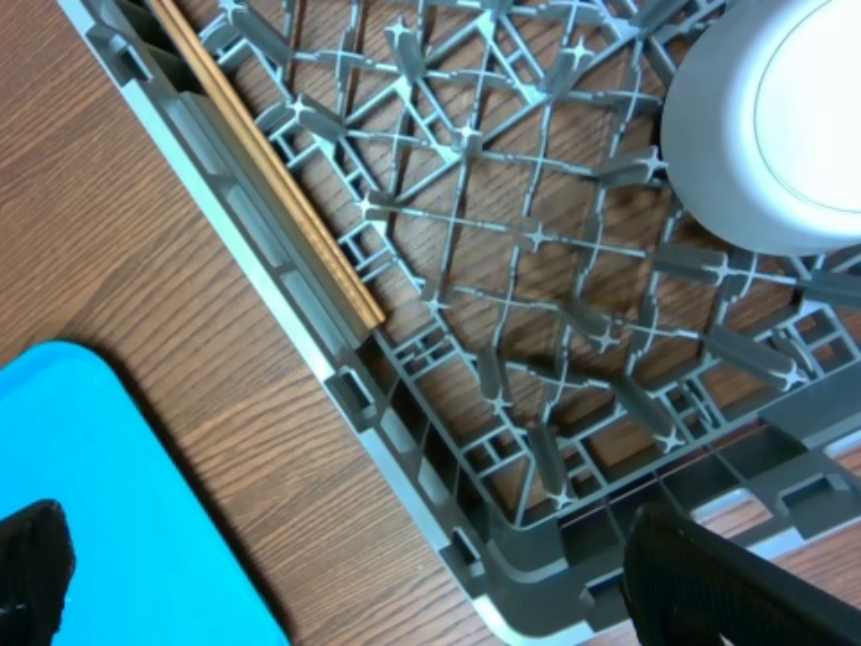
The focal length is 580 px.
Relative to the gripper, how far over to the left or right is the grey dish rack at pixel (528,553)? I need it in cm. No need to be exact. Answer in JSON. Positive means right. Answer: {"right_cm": 10}
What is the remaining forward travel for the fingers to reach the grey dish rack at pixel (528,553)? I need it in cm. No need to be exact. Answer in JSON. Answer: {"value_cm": 17}
